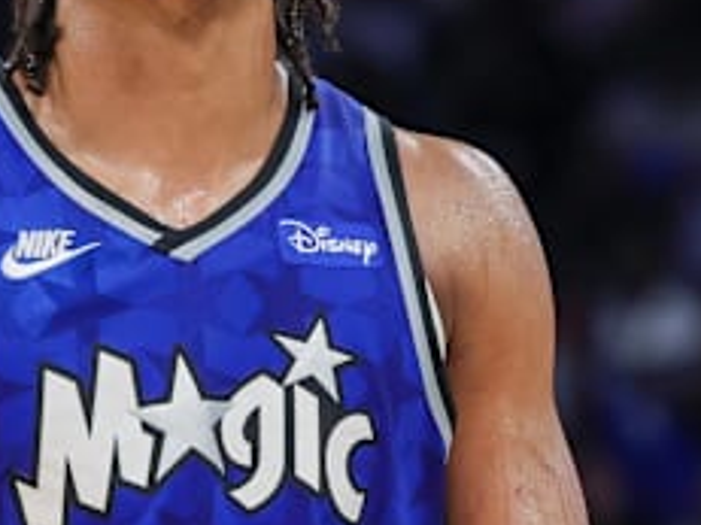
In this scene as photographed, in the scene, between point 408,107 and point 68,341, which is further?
point 408,107

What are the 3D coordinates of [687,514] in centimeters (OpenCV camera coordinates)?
(116, 86, 2582)

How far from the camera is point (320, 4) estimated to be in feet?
27.6

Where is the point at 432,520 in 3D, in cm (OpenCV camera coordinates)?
(9, 27, 788)

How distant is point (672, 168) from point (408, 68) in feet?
4.07

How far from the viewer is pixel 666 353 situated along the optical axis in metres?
26.7

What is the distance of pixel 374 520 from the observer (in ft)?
25.3

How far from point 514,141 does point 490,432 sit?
20454 mm

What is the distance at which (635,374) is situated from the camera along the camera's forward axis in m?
26.5

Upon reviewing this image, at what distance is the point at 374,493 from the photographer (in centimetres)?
771

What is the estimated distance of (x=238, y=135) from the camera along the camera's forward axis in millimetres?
7947

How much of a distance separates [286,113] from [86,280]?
0.52 metres

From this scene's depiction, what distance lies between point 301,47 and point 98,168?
52 cm

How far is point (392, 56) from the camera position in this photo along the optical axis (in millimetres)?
28781

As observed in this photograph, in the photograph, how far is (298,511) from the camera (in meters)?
7.60

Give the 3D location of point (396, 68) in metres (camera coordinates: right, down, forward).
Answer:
(0.17, -0.74, 28.67)

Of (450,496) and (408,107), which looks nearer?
(450,496)

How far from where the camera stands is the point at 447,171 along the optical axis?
8088mm

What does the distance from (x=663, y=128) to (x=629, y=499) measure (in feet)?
8.77

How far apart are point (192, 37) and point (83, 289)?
378mm
